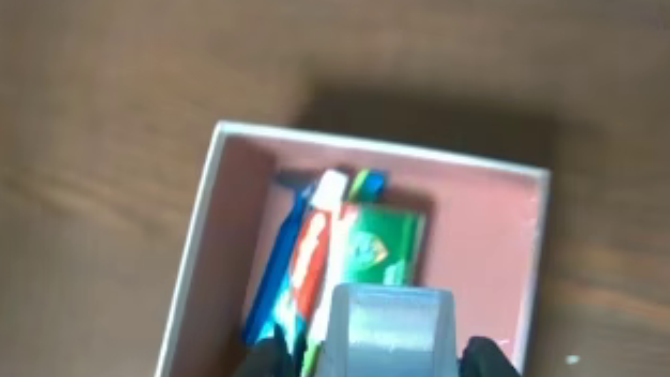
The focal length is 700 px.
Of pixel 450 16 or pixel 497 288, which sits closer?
pixel 497 288

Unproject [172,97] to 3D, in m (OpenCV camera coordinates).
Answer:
(-0.123, -0.070, 0.534)

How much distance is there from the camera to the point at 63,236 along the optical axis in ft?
1.781

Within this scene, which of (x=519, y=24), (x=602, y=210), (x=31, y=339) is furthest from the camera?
(x=31, y=339)

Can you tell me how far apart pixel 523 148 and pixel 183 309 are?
23.2 cm

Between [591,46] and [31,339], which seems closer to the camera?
[591,46]

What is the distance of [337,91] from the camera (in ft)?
1.617

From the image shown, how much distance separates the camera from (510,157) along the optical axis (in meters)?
0.449

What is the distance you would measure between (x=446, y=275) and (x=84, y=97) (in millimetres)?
318

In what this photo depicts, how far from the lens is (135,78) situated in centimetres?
54.7

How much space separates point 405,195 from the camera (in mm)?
461

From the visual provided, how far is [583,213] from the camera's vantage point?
1.410ft

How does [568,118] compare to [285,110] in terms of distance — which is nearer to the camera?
[568,118]

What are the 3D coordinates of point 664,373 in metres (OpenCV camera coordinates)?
(0.193, 0.108, 0.402)

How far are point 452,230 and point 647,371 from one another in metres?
0.142

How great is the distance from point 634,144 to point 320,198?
205mm

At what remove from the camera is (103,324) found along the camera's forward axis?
1.708ft

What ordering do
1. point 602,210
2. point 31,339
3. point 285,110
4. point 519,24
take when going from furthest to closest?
1. point 31,339
2. point 285,110
3. point 519,24
4. point 602,210

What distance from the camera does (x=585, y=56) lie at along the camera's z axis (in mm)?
444

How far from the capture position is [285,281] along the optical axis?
0.466 meters

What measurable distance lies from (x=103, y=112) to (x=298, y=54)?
0.164 meters

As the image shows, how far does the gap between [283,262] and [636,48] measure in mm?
272

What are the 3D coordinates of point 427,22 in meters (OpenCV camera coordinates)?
(0.065, -0.117, 0.481)
